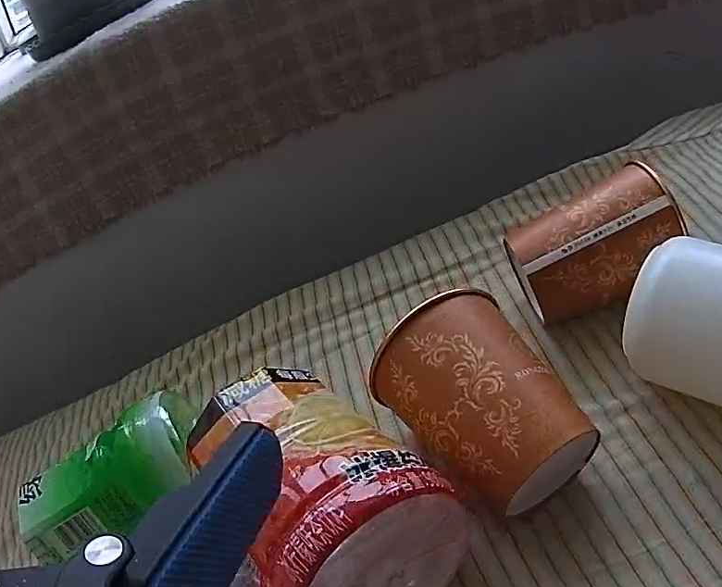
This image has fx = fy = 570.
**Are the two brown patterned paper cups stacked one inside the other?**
No, they are separate.

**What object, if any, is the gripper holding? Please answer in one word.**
Nothing

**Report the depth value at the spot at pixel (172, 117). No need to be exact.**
39 cm.

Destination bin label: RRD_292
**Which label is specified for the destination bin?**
RRD_292

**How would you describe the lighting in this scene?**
Dim, with some daylight

